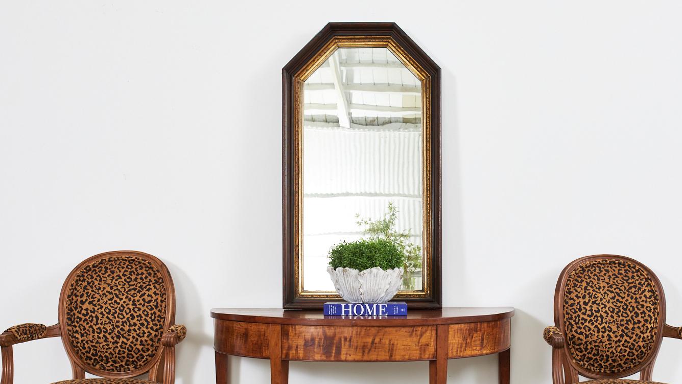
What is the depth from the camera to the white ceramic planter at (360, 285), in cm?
262.1
